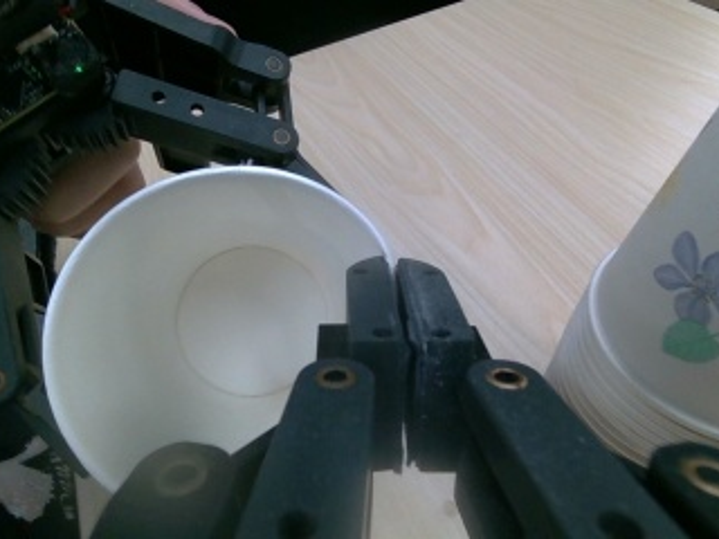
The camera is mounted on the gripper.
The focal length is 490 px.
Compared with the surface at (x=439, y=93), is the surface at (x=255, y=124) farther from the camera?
no
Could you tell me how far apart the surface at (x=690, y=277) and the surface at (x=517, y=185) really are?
roughly 23.4 cm
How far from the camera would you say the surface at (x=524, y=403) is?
roughly 6.6 cm
